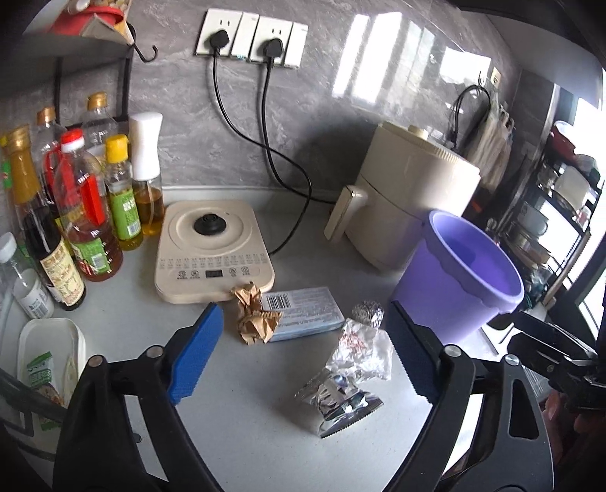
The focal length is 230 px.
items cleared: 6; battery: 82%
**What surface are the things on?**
A light grey kitchen counter.

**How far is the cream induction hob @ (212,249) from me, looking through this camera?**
333 millimetres

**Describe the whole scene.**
A kitchen counter stands against a grey marbled wall with sockets and two black plugs. Bottles are grouped on the left, a flat cream appliance with a black knob sits near the middle, and a taller cream appliance and a purple bucket are on the right. Crumpled brown paper, a flat box and silver wrappers lie in front, between the jaws of a black gripper.

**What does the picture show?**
A two-jawed gripper reaches over a kitchen counter holding bottles, cream appliances, a purple bucket and some crumpled wrappers.

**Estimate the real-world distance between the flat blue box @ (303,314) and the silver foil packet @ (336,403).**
127 millimetres

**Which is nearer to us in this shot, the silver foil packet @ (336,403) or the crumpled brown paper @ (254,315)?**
the silver foil packet

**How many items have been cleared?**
6 items

